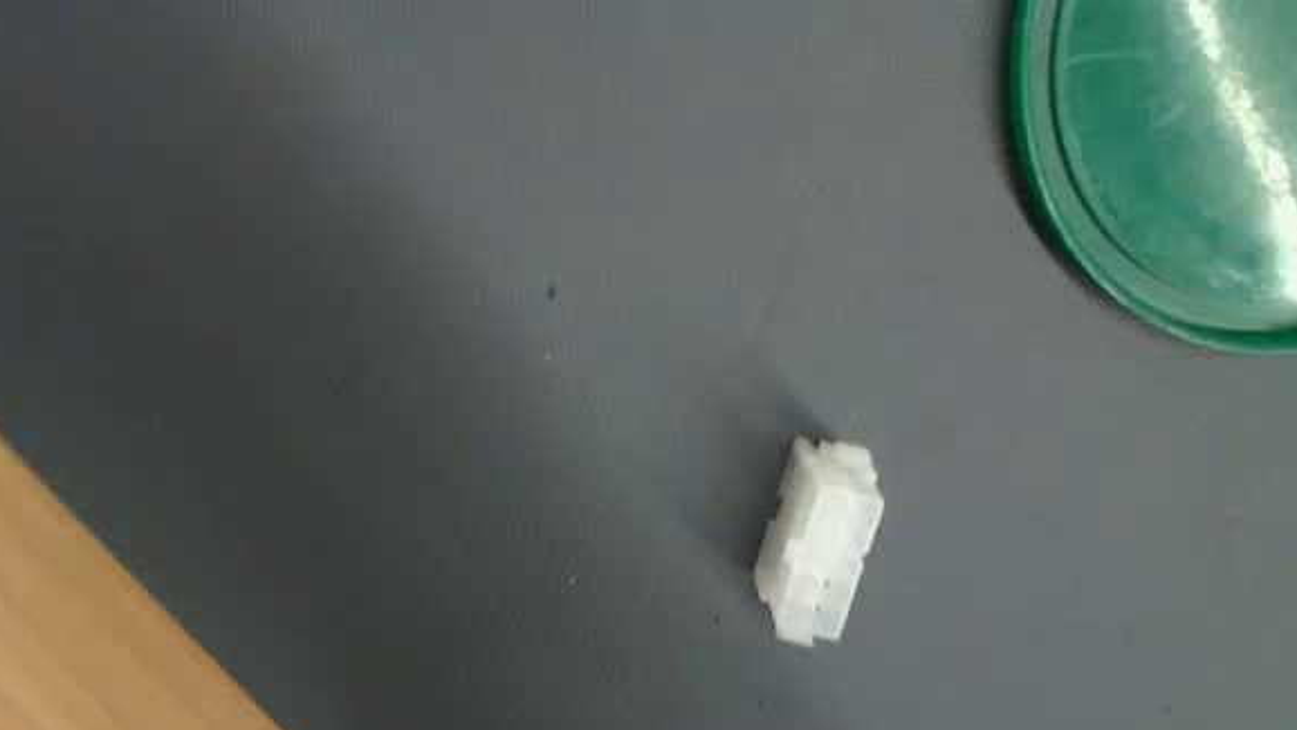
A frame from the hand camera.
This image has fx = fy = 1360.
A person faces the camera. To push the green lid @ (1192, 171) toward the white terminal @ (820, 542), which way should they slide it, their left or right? Right.
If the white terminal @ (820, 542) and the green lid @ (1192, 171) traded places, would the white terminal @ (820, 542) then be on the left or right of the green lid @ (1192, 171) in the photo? Right.
